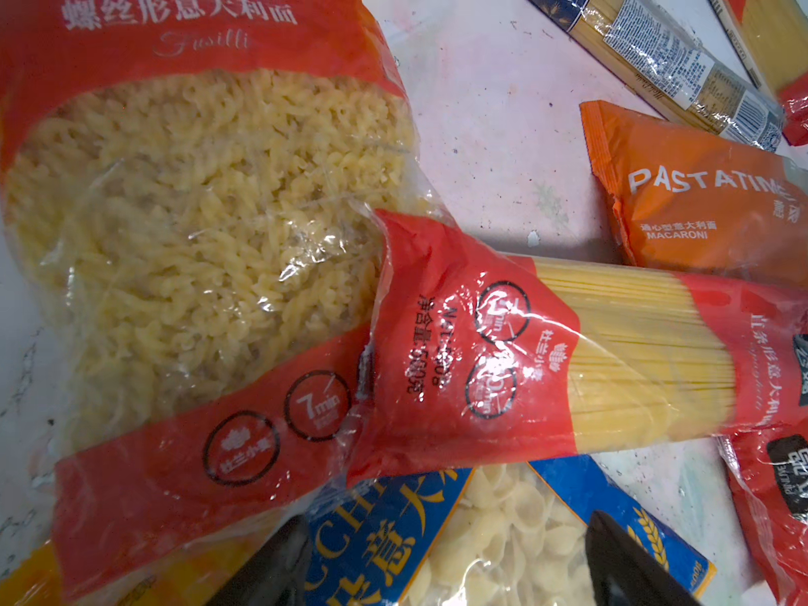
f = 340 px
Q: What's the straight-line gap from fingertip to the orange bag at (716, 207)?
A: About 24.9 cm
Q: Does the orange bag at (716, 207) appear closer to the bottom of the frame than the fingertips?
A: No
